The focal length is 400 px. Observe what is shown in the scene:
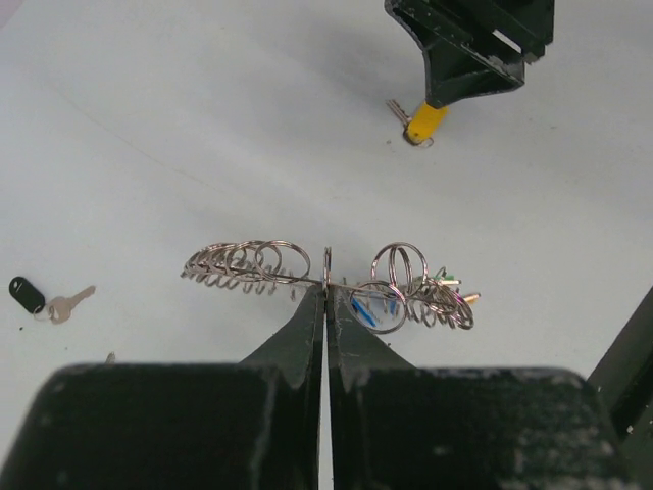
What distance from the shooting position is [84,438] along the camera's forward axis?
31 mm

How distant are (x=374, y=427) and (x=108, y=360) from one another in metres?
0.414

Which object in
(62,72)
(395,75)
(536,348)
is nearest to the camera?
(536,348)

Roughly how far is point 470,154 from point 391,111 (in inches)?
3.32

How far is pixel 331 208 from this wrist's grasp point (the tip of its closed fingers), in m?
0.226

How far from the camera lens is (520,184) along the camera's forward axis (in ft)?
1.142

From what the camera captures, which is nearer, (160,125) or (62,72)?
(160,125)

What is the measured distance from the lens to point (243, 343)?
0.359 m

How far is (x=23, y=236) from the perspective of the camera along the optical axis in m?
0.411

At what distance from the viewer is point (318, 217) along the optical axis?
1.212ft

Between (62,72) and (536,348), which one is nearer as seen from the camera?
(536,348)

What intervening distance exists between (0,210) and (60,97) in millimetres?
138

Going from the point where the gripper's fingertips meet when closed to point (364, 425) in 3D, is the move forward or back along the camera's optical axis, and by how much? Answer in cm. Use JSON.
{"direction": "back", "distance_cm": 11.6}

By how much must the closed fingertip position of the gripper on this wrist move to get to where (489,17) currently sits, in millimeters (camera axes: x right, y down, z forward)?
(88, -141, 63)

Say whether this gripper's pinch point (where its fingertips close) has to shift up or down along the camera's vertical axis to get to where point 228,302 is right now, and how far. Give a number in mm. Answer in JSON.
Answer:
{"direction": "down", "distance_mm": 33}

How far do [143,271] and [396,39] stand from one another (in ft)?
1.100

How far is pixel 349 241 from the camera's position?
0.361 m

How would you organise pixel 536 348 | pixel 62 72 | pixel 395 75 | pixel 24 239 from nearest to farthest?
1. pixel 536 348
2. pixel 395 75
3. pixel 24 239
4. pixel 62 72

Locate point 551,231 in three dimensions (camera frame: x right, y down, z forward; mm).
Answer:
(189, -14, 338)

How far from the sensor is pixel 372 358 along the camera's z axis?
0.270 feet

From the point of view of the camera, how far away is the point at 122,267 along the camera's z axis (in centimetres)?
38.9

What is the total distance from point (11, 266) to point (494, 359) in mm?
476

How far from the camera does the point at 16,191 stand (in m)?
0.422

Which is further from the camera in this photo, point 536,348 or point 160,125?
point 160,125

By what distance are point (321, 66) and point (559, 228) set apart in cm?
26.8

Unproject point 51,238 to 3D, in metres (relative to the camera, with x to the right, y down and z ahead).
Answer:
(-0.287, -0.010, 0.406)

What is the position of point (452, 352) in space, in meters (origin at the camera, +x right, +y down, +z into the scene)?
(0.102, 0.087, 0.332)
